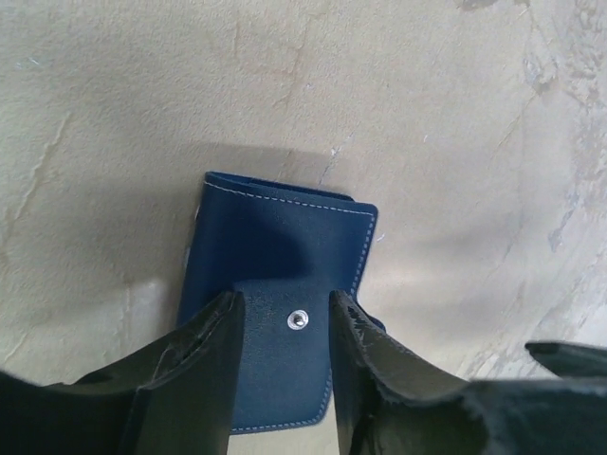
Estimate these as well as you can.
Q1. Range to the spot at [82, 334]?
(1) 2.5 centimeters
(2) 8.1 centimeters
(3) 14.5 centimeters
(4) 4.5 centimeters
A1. 3

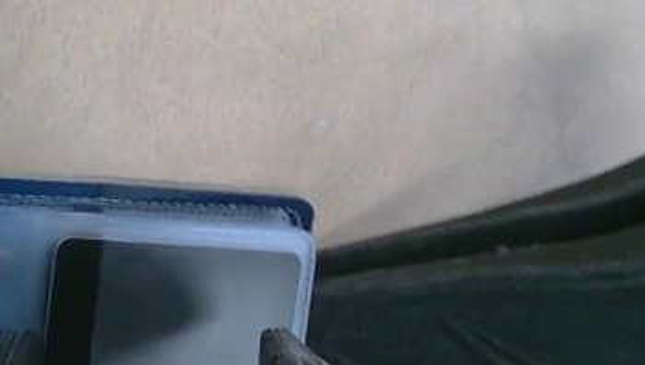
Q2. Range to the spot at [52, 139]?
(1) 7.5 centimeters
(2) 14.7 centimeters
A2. 2

